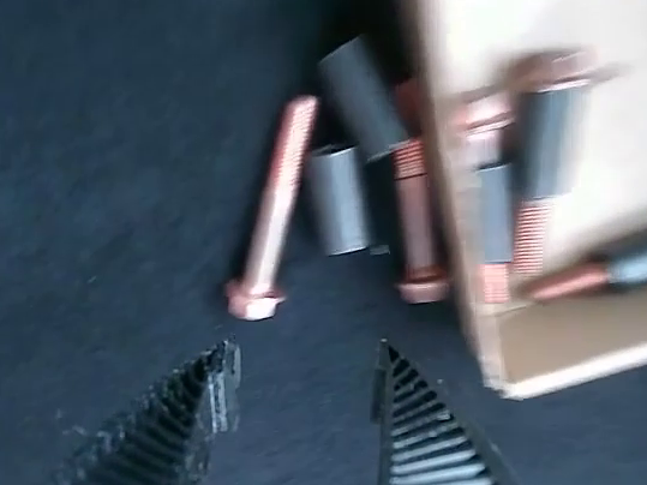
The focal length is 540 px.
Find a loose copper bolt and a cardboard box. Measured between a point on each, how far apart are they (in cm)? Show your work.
Loose copper bolt: at (274, 210), depth ≈ 19.6 cm
Cardboard box: at (574, 343), depth ≈ 19.4 cm
Difference across the image ≈ 11.7 cm
Depth difference = 19.6 − 19.4 = 0.2 cm
Distance = √(difference across the image² + depth difference²) = √(11.7² + 0.2²) = 11.7 cm
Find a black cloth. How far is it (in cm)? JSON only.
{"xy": [35, 174], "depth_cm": 19.4}
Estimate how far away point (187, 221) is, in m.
0.20
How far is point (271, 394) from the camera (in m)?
0.23
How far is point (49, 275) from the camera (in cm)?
20.9
